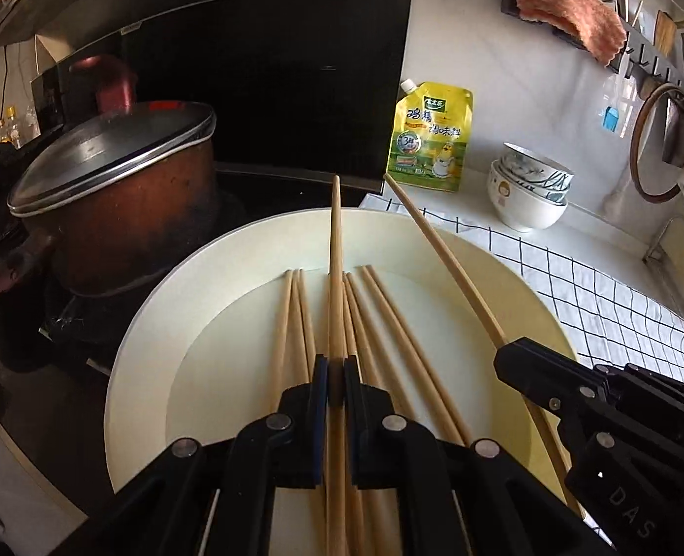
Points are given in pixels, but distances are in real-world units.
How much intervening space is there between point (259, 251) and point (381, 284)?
0.345 ft

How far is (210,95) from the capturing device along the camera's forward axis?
371 mm

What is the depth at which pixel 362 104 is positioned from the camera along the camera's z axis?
358mm

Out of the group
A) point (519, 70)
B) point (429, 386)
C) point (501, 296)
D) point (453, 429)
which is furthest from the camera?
point (519, 70)

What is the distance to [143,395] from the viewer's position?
0.139 m

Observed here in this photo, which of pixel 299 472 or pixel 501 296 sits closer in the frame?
pixel 299 472

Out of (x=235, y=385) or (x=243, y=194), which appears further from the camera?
(x=243, y=194)

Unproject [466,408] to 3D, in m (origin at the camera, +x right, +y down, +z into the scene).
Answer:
(0.089, 0.092, 0.187)

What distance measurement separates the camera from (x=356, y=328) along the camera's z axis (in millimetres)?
224

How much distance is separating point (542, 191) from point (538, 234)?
0.352ft

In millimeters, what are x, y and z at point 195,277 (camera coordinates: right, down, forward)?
(-101, -1, 191)

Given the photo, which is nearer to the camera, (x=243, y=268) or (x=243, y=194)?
(x=243, y=268)

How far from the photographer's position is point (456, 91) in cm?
38.0

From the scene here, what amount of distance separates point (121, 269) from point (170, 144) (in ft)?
0.296

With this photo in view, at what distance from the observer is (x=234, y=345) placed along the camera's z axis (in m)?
0.205

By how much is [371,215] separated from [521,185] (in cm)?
25.9

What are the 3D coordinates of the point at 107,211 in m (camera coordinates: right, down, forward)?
(-0.140, -0.042, 0.137)

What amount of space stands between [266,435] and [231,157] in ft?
1.557

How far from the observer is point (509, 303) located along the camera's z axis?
213 mm

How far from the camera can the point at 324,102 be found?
36.4 cm

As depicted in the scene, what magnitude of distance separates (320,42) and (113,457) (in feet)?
1.476

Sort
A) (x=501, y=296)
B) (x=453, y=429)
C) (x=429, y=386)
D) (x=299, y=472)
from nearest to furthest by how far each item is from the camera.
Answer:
(x=299, y=472)
(x=453, y=429)
(x=429, y=386)
(x=501, y=296)

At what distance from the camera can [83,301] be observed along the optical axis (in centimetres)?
17.2
